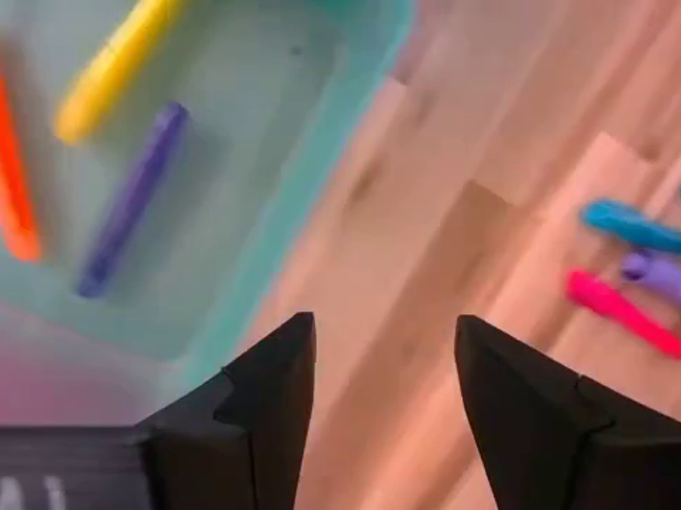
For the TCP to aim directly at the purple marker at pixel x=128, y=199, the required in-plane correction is 10 cm to the left and 2 cm up.
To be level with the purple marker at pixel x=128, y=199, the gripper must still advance 8 cm.
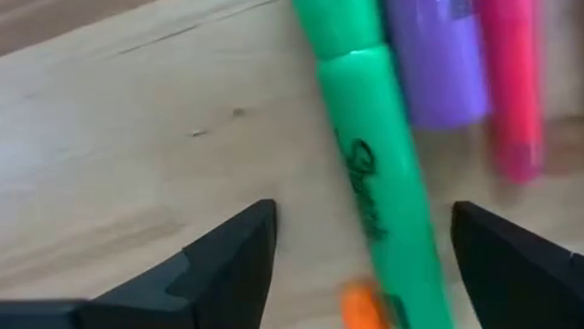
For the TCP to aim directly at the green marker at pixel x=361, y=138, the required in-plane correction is 0 cm to the left and 3 cm up.
